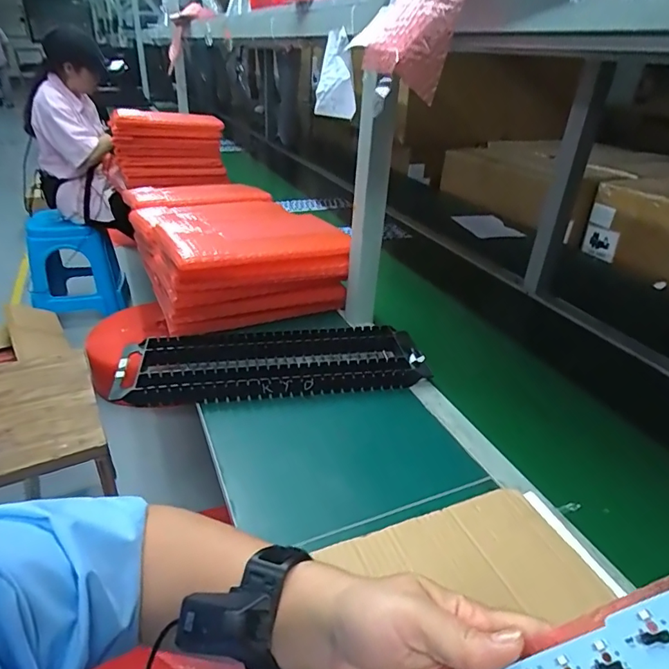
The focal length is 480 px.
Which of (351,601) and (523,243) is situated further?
(523,243)

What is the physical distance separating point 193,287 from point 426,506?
1.576 feet

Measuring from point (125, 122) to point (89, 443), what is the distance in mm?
1010

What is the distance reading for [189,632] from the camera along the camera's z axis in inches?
11.74

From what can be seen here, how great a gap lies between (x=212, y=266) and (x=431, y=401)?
1.298ft

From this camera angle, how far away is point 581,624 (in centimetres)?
22.6

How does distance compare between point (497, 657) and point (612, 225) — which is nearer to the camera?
point (497, 657)

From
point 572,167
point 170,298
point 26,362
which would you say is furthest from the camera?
point 26,362

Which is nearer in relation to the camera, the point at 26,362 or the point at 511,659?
the point at 511,659

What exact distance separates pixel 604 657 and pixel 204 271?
0.671 m

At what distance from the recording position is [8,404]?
1.067 metres

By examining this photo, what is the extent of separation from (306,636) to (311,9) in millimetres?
1096

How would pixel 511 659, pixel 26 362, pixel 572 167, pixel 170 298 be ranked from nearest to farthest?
pixel 511 659 < pixel 170 298 < pixel 572 167 < pixel 26 362

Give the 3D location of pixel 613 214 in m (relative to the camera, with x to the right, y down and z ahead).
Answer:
(0.866, -0.372, 1.489)

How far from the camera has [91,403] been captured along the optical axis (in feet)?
3.622

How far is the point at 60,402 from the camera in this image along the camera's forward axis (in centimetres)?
109.3

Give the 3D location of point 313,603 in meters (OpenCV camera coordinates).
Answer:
(-0.013, 0.164, 0.293)

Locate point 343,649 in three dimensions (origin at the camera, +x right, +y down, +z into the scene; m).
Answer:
(0.005, 0.181, 0.276)

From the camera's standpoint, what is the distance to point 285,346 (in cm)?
77.6

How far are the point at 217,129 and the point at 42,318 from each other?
3.035ft

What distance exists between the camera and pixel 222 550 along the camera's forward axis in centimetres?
37.9

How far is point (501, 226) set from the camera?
147.2cm

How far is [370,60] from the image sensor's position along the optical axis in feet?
1.933
